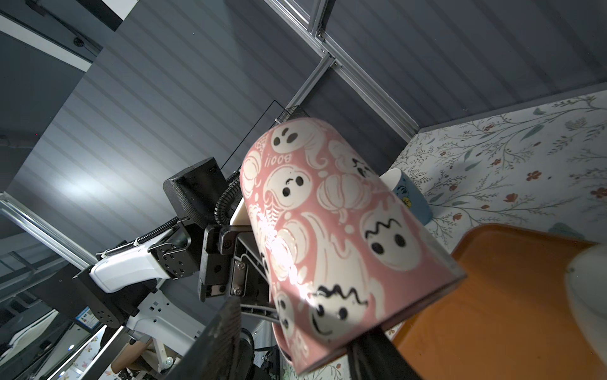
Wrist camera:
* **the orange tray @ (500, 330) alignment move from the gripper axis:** Right 8.6 inches, down 5.5 inches
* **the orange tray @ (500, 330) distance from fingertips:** 10.6 inches
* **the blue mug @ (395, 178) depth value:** 15.5 inches
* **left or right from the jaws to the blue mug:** Right
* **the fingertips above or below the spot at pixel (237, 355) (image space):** Above
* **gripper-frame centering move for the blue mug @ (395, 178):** Right 7.3 inches, down 3.0 inches
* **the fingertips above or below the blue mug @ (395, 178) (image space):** Below
